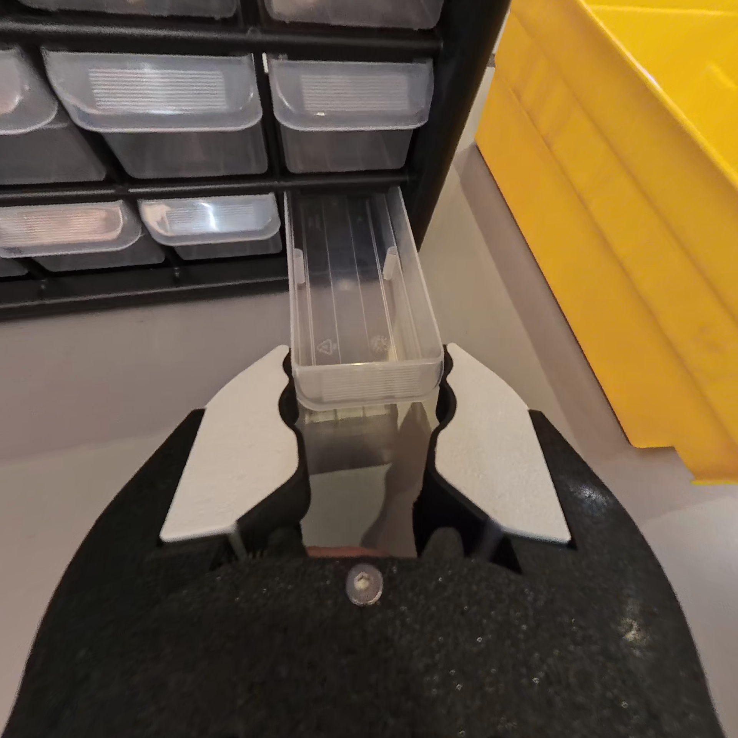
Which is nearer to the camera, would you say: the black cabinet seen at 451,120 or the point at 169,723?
the point at 169,723
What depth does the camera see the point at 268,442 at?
8 centimetres
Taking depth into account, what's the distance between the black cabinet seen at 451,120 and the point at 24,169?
15 centimetres
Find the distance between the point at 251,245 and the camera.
16 centimetres
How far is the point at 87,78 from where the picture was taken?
9 centimetres
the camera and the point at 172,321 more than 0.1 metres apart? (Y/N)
Y
